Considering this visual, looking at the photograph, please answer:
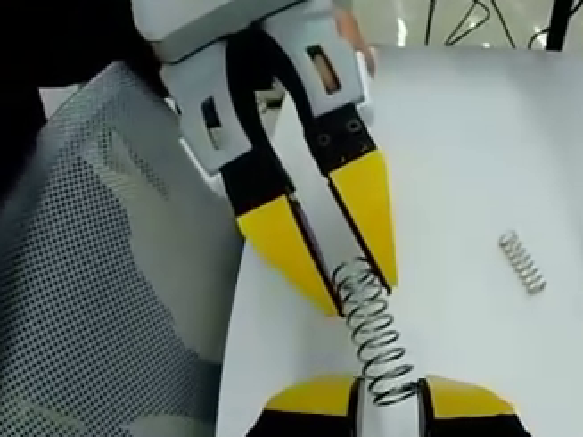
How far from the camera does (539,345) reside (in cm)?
20.4

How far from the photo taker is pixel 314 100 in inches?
5.57

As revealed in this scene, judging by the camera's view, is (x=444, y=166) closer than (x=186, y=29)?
No

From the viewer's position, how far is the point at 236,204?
0.456 ft

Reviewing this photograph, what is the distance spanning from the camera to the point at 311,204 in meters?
0.328

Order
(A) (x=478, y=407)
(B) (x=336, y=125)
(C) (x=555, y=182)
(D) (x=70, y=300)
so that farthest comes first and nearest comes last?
(C) (x=555, y=182) > (D) (x=70, y=300) > (B) (x=336, y=125) > (A) (x=478, y=407)

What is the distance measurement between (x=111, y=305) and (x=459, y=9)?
9.275 feet

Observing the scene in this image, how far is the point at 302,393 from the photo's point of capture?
0.098 meters

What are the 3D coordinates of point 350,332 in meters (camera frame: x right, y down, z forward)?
(0.038, 0.078, 0.249)

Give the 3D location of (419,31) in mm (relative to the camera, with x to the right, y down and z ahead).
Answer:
(751, -1186, 2061)

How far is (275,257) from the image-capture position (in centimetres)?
13.4

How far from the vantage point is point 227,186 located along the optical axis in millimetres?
142

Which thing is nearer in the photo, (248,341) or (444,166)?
(248,341)

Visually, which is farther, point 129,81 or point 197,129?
point 129,81

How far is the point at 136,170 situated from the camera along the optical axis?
259 millimetres

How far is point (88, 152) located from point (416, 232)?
250 mm

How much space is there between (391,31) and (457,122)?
211.1 centimetres

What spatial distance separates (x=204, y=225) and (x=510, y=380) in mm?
261

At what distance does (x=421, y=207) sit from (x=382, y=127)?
112 mm

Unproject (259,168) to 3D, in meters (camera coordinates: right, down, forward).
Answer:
(-0.012, -0.018, 0.140)

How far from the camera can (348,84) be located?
0.140m

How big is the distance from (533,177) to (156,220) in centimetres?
32.1

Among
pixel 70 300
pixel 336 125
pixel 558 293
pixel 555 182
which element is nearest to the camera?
pixel 336 125
